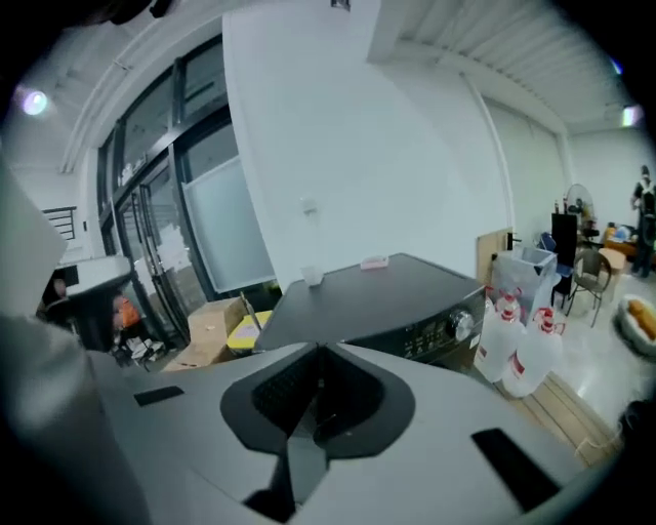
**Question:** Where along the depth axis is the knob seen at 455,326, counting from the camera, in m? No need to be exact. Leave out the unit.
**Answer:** 0.25

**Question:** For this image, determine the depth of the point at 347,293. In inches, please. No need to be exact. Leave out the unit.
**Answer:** 18

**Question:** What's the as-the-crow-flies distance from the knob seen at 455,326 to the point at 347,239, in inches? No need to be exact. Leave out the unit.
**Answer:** 32

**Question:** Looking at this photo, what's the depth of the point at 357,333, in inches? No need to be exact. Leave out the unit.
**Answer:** 11

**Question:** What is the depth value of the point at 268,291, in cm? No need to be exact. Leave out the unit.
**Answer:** 148

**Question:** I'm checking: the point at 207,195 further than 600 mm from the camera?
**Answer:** Yep.

